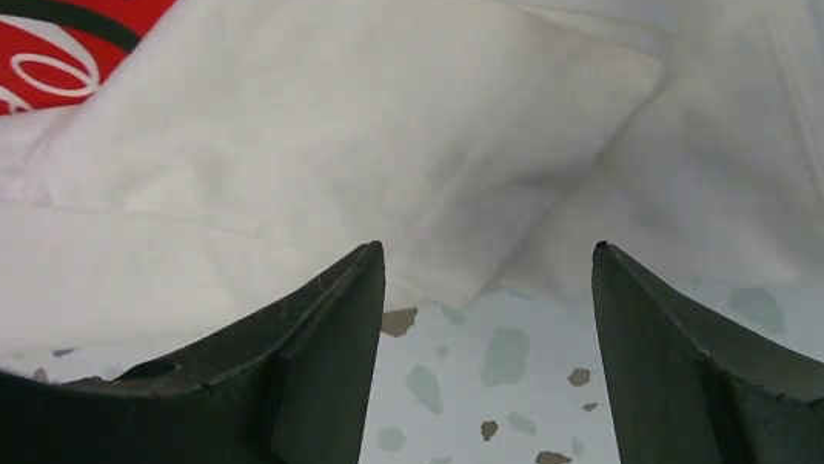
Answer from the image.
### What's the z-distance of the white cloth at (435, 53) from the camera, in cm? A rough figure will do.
17 centimetres

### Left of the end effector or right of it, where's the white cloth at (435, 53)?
left

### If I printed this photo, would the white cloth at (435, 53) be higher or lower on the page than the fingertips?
higher

